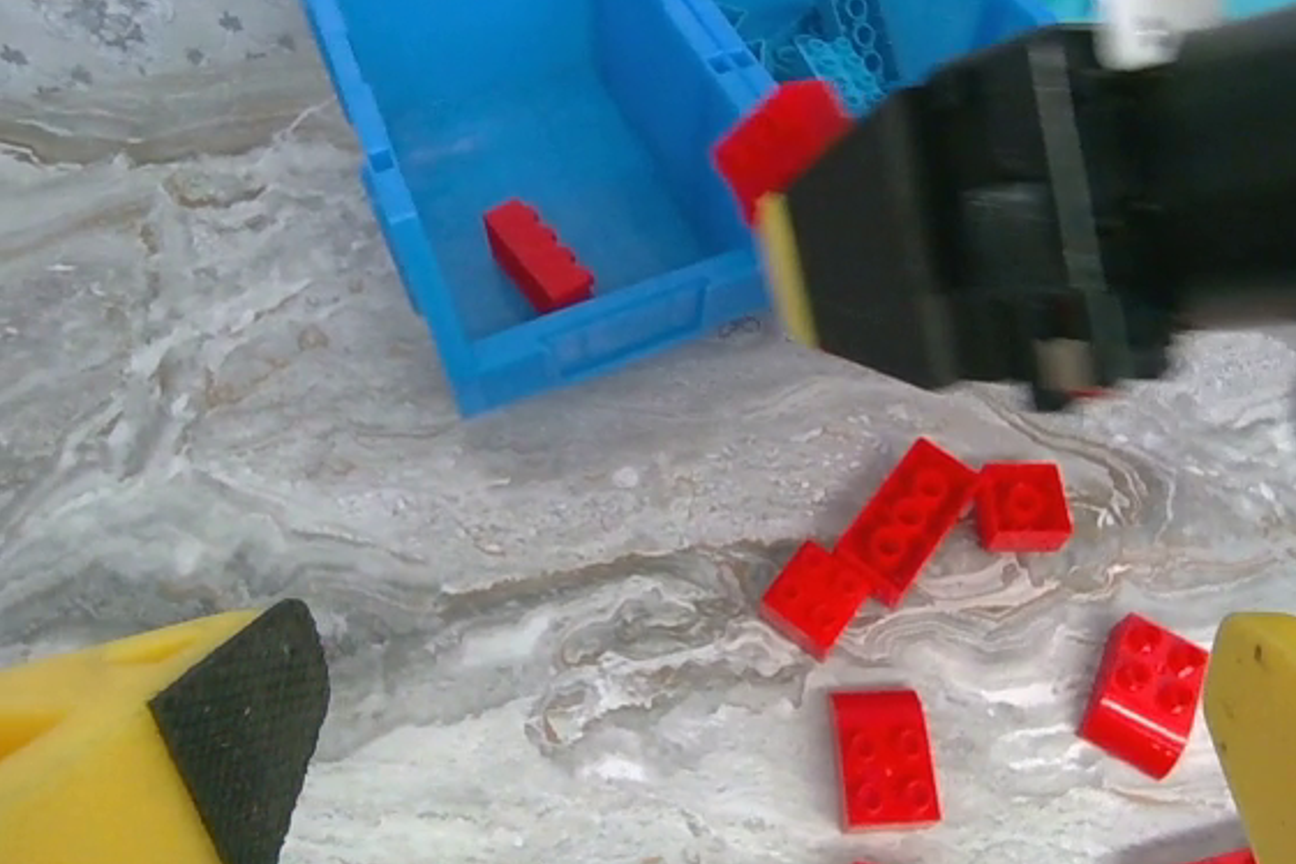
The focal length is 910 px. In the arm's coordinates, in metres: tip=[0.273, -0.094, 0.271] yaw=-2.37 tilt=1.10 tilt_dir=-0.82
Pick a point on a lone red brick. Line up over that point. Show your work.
Lone red brick: pixel (539, 257)
Where the gripper would land: below the picture
Offset right in the picture ≈ -0.090 m
Offset up in the picture ≈ 0.247 m
Picture right, in the arm's axes = (cos(yaw), sin(yaw)) = (cos(-2.37), sin(-2.37)) = (-0.717, -0.697)
Picture up, in the arm's axes = (-sin(yaw), cos(yaw)) = (0.697, -0.717)
Move = offset right * picture right + offset up * picture up = -0.090 * (-0.717, -0.697) + 0.247 * (0.697, -0.717) = (0.237, -0.114) m
New position = tip + move = (0.273, -0.094) + (0.237, -0.114) = (0.510, -0.208) m
Length of the move = sqrt(0.237^2 + (-0.114)^2) = 0.263 m
Lined up to begin with (within 0.02 m)? 0.263 >= 0.02, so no
